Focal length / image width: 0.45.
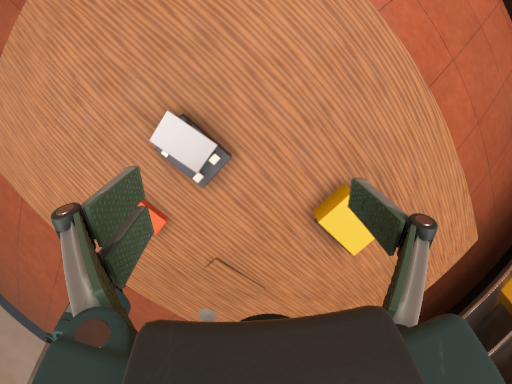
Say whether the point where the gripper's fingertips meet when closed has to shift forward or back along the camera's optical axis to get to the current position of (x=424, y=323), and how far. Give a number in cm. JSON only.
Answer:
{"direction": "back", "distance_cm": 13.7}

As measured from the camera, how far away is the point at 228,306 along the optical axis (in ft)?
2.188

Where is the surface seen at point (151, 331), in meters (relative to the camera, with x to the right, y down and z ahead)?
(-0.012, 0.016, 0.021)

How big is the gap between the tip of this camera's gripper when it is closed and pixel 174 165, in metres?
0.316

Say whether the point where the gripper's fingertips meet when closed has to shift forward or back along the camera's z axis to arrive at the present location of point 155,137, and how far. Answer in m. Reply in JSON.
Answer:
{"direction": "forward", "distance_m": 0.218}

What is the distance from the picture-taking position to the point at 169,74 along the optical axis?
0.386 m

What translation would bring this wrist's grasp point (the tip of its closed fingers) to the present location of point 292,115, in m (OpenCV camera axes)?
(0.077, -0.155, 0.260)

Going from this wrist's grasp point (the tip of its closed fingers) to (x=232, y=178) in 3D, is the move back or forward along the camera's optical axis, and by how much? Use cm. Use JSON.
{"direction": "forward", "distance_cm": 31.0}

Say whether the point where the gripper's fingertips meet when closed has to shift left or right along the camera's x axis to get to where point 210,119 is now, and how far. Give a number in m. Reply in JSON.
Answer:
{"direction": "left", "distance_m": 0.083}

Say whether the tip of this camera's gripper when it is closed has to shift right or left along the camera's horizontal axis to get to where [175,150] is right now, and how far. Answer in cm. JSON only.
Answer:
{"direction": "left", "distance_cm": 14.4}

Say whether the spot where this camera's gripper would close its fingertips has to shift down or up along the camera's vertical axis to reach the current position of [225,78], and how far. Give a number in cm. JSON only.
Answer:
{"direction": "up", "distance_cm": 21.8}

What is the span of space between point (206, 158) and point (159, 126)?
0.352 ft

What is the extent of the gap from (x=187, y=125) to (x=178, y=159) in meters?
0.067

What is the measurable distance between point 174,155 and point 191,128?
62mm

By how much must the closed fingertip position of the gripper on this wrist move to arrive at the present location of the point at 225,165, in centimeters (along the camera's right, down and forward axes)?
(-5.7, -5.9, 29.7)

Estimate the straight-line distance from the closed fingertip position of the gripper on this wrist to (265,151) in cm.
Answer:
30.2

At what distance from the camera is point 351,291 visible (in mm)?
676

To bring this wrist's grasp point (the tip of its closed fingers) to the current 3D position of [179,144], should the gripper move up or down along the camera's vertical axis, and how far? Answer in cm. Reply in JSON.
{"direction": "up", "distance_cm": 9.1}

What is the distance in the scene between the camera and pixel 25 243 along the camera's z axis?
1498mm

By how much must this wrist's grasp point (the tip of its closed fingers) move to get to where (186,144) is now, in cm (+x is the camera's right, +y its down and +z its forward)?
(-12.1, -9.1, 22.8)
